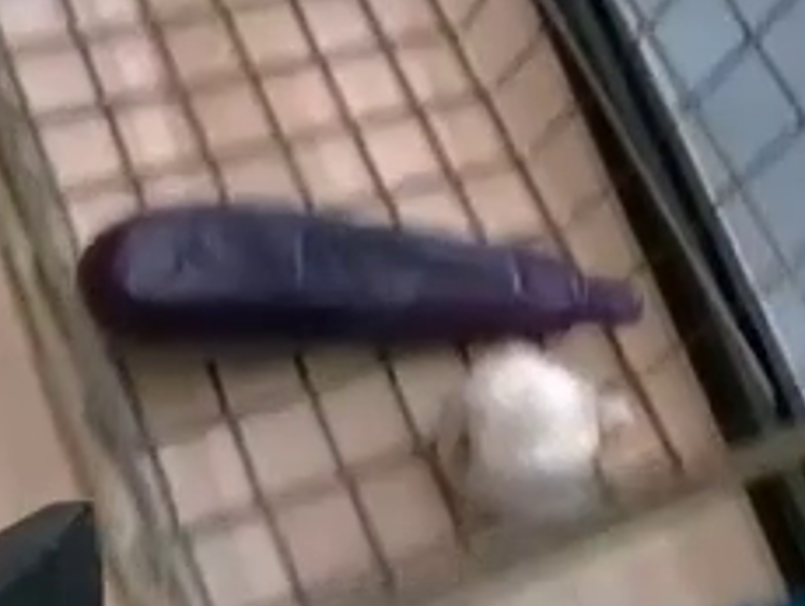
To spot the white garlic near the end of an edge-to-edge sweep of the photo, should the sweep begin at the right or left edge? Answer: left
Relative to the white garlic, is steering to the right a move toward or away from it? Answer: toward
